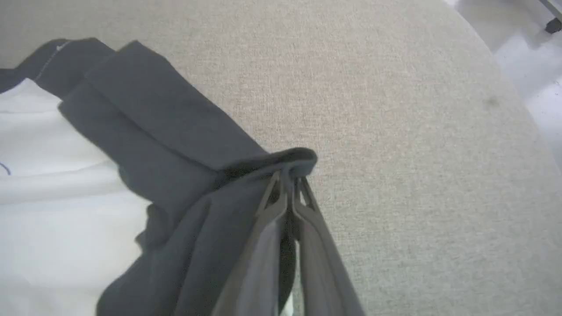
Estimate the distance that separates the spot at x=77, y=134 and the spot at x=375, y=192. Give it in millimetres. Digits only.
215

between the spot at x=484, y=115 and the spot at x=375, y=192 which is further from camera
spot at x=484, y=115

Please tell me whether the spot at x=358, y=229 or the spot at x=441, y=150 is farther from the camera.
spot at x=441, y=150

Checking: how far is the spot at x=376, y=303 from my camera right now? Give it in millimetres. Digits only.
124

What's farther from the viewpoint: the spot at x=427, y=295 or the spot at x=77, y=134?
spot at x=77, y=134

